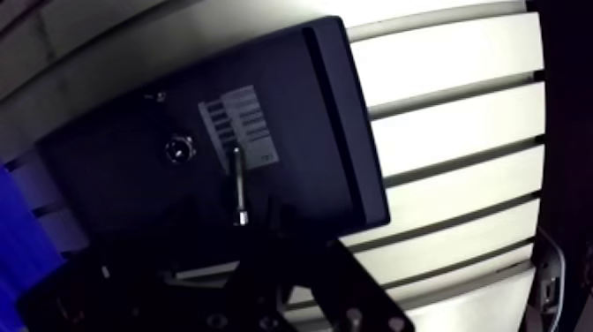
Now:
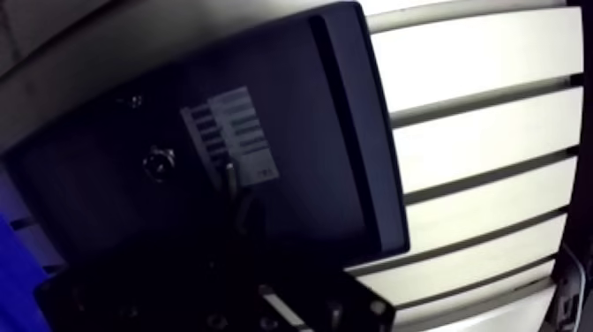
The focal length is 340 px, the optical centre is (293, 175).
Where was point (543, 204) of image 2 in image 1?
[516, 188]
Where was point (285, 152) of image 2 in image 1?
[284, 139]
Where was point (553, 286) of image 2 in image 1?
[533, 269]
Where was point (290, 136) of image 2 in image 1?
[288, 126]
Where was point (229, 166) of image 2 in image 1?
[236, 151]
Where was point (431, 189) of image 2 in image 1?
[410, 173]
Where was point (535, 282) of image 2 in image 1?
[516, 265]
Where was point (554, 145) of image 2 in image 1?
[521, 134]
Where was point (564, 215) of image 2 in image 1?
[537, 200]
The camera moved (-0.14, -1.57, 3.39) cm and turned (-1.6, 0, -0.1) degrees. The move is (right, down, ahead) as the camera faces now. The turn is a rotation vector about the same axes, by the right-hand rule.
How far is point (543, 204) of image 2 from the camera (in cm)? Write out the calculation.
Match in image 1: (516, 188)
Lens distortion: too large to triangulate
Estimated depth ≈ 19.0 cm
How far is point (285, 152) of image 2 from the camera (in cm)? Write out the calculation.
Match in image 1: (284, 139)
Lens distortion: small
Without the rotation = (284, 139) rotated by (1.6, 0, 0.1) degrees = (284, 129)
Disparity in y = 129 − 152 = -23 px
Pixels from centre = 129 − 175 = -46 px
Depth = (focal length × move down − pixels from centre × move ahead) ÷ disparity = (340 × (-1.57) − (-46) × 3.39) ÷ (-23) = (-533.8 − (-155.94)) ÷ (-23) = -377.86 ÷ (-23) = 16.4 cm
